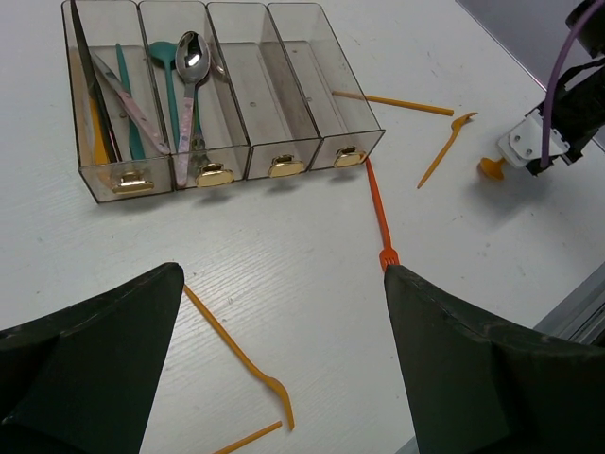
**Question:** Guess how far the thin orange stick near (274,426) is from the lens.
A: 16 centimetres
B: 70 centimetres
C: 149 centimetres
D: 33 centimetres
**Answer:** D

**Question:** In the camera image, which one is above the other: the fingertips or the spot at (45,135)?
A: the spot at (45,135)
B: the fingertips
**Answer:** A

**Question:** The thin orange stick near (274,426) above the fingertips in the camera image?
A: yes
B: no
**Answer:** B

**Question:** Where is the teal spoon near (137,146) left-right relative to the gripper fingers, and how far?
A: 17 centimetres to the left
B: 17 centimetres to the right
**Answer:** A

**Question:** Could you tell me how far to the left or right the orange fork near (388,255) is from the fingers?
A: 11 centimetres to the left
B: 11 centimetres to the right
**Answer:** B

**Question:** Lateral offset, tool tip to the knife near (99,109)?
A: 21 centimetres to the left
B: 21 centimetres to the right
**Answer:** A

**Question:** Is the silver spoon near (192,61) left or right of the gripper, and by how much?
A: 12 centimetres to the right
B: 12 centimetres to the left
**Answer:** B

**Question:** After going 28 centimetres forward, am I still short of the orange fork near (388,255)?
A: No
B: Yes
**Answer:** A

